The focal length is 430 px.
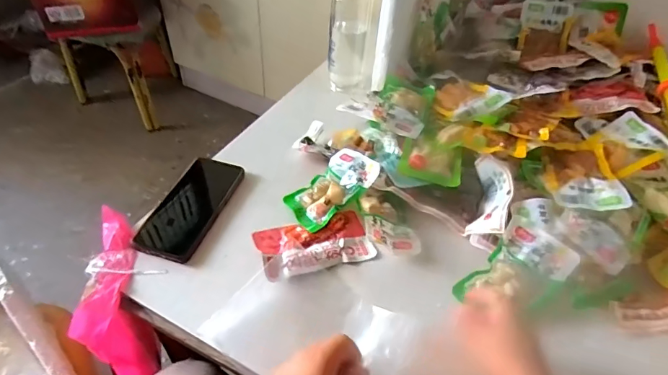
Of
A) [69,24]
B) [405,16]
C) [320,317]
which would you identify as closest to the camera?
[320,317]

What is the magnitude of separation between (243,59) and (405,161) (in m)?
0.932

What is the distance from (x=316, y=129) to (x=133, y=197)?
784 mm

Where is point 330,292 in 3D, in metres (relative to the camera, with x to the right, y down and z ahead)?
(-0.004, 0.117, 0.474)

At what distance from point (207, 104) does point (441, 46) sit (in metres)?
1.120

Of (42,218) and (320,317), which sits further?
(42,218)

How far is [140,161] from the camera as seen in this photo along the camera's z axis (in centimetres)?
130.3

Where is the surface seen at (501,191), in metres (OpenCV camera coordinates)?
(0.216, 0.005, 0.551)

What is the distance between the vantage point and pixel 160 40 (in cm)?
147.7

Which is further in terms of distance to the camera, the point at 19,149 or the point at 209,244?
the point at 19,149

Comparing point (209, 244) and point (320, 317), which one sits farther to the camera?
point (209, 244)

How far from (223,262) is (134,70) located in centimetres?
99.8

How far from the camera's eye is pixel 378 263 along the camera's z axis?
1.660 ft

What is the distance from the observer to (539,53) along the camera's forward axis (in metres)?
0.719

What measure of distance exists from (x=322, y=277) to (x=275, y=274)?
5.3 cm

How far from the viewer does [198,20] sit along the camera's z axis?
1.363 metres

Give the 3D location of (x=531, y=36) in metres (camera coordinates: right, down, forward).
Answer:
(0.338, -0.259, 0.730)

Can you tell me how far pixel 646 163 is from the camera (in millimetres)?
559

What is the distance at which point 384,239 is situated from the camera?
510 millimetres

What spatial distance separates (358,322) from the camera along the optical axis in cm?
44.7

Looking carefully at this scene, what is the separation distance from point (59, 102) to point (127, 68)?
0.532 meters

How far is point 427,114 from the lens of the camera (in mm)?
618

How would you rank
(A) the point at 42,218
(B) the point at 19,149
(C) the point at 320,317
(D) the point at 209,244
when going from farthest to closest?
(B) the point at 19,149 → (A) the point at 42,218 → (D) the point at 209,244 → (C) the point at 320,317
